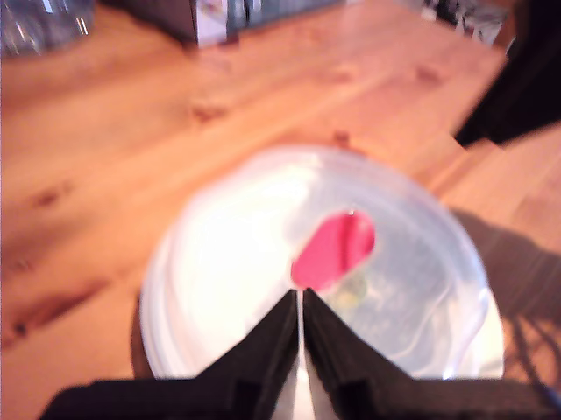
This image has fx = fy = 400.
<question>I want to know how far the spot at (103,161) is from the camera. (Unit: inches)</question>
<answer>11.9 in</answer>
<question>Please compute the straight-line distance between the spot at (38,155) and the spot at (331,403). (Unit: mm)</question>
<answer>302 mm</answer>
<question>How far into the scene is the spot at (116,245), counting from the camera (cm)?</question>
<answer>25.4 cm</answer>
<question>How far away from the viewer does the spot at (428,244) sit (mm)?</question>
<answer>259 mm</answer>
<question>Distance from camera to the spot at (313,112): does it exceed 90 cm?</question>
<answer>nope</answer>
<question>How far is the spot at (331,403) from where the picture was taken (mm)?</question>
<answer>83 mm</answer>
